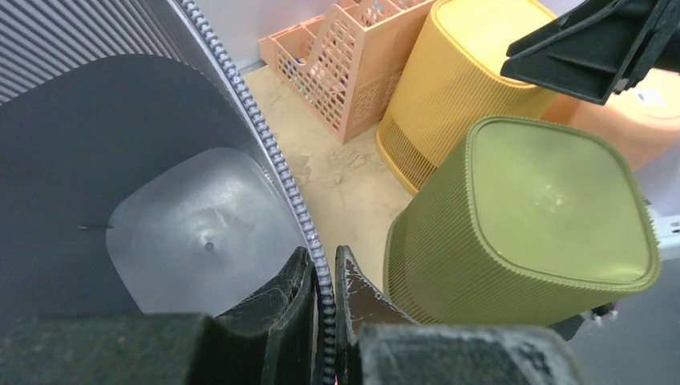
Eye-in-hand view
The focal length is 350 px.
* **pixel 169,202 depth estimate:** 25.3 cm
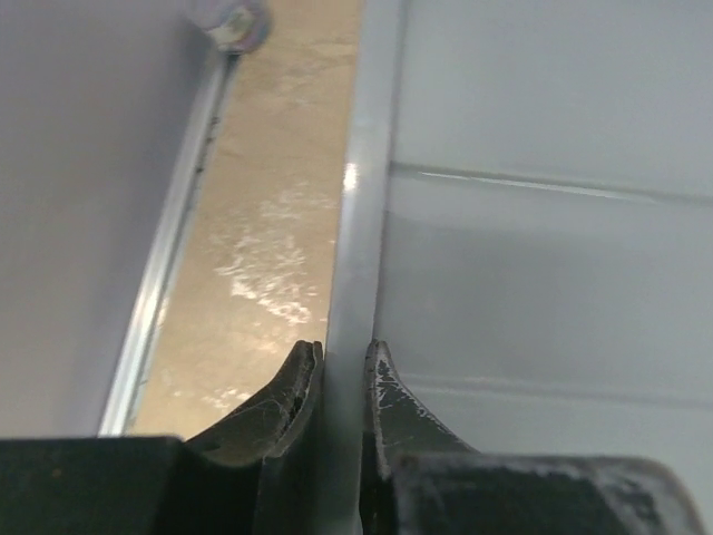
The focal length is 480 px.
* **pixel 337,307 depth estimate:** 13.8 cm
